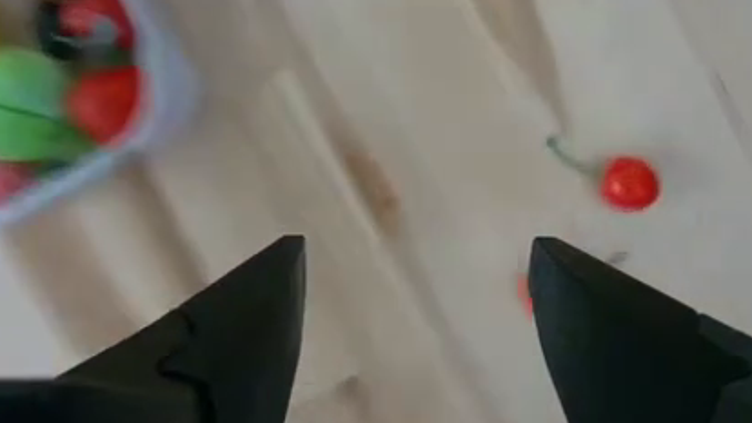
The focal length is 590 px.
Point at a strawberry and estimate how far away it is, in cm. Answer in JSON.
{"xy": [91, 8], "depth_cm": 25.3}
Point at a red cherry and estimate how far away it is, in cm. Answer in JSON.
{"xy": [629, 187], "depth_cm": 27.0}
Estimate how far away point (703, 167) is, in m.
0.285
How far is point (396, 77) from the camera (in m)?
0.285
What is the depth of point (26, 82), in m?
0.247
